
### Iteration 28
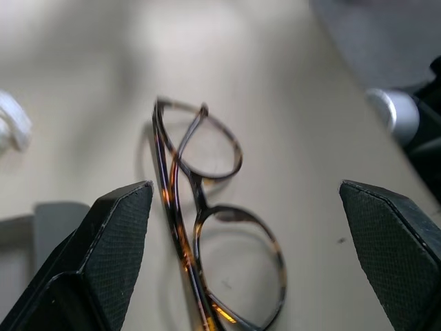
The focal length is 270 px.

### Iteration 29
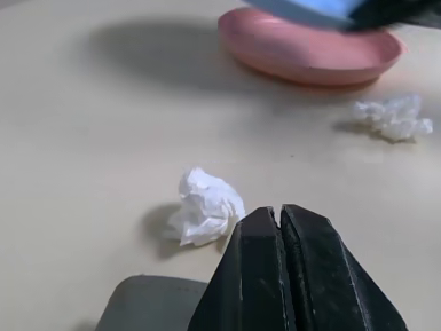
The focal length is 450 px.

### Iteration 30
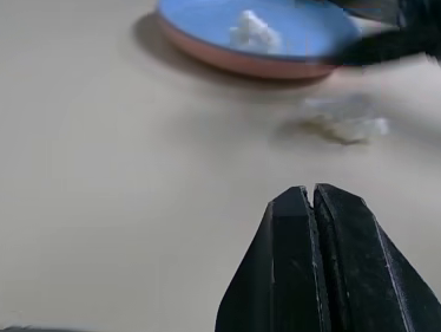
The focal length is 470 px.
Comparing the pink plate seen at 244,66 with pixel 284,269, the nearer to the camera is pixel 284,269.
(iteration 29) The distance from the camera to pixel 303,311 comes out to 0.062 meters.
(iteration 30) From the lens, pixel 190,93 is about 0.356 meters away.
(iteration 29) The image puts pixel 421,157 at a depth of 0.330 meters.
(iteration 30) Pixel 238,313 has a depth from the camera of 0.064 meters.
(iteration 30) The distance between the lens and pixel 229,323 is 0.064 meters.
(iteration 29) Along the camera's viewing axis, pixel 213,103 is 0.376 meters out.
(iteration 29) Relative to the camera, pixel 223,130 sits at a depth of 0.341 meters.
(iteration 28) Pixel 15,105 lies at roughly 0.151 meters from the camera.
